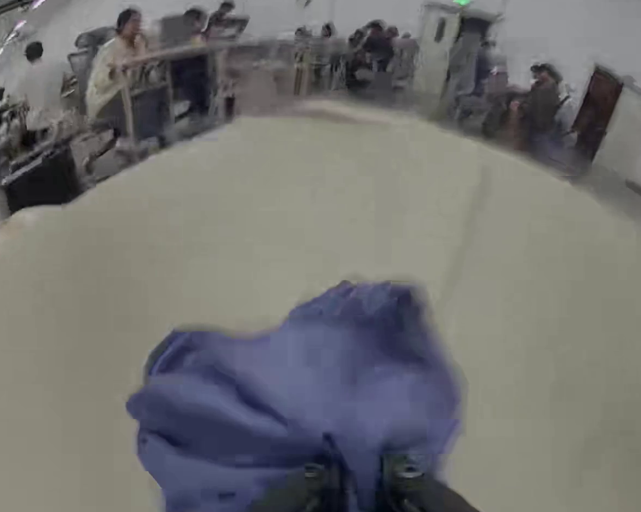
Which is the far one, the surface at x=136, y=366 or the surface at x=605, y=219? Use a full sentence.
Of the pair the surface at x=136, y=366 and the surface at x=605, y=219, the one farther out is the surface at x=605, y=219.
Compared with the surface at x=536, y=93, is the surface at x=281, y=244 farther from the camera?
No.
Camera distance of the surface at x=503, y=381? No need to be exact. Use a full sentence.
The camera is separated from the surface at x=503, y=381 by 11 in.
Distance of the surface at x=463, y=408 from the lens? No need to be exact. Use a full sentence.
The z-distance from the camera to the surface at x=463, y=408 is 10 in.
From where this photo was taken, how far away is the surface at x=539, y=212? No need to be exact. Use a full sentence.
The surface at x=539, y=212 is at a depth of 25 in.
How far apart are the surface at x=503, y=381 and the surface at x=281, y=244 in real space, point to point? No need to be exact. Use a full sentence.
As the crow flies, the surface at x=503, y=381 to the surface at x=281, y=244 is 13 in.
